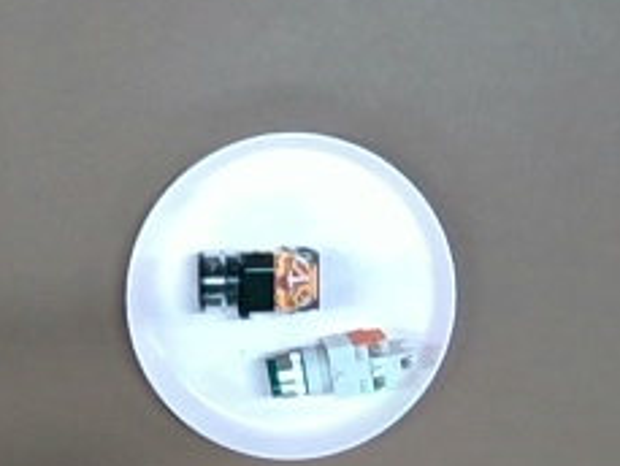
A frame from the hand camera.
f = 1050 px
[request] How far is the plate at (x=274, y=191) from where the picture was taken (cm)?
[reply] 59 cm.
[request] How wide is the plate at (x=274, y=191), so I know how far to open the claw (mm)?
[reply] 186 mm.
